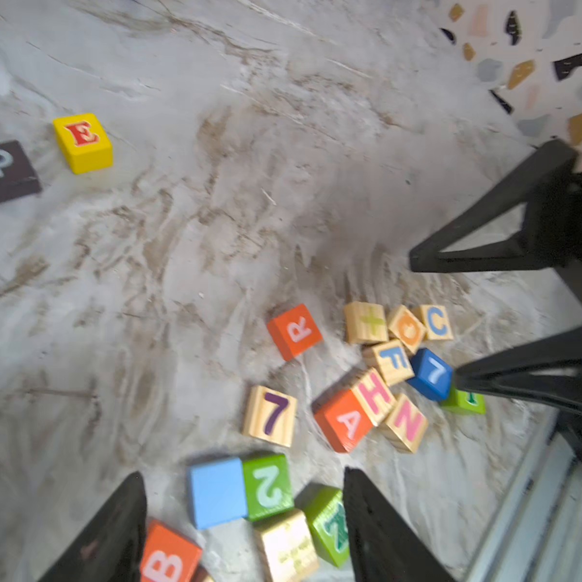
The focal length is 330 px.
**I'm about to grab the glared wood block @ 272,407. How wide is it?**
approximately 33 mm

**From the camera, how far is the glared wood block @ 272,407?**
approximately 213 mm

